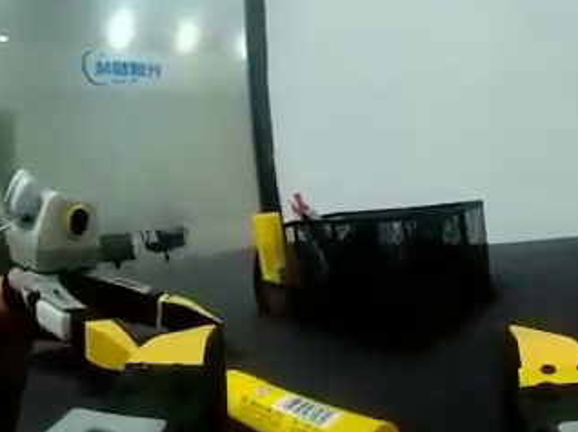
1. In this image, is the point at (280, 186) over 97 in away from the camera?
no
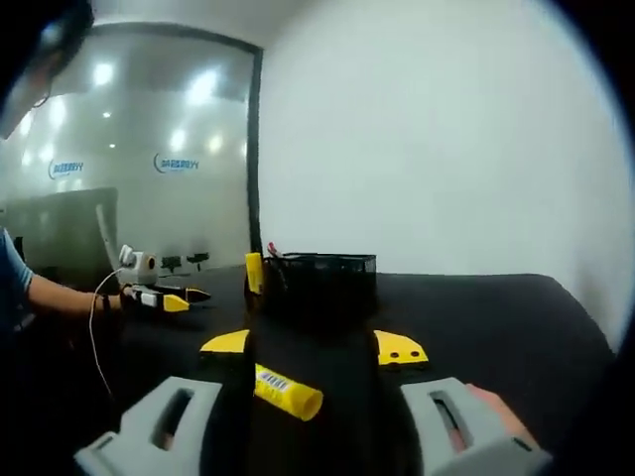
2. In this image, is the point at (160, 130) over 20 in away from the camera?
yes
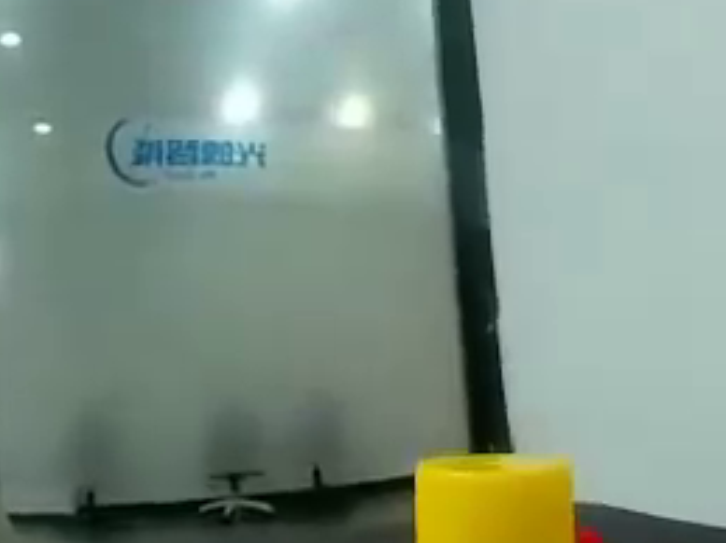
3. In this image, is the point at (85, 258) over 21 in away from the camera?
yes
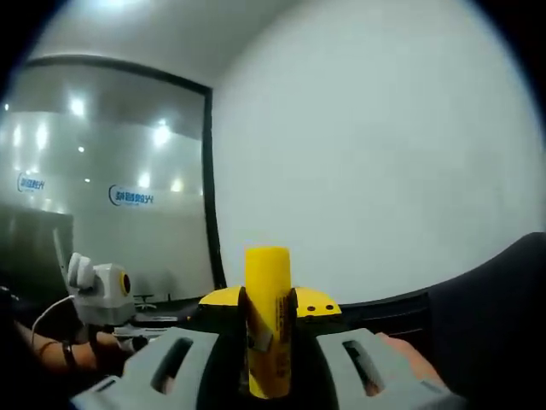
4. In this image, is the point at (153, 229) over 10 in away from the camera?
yes
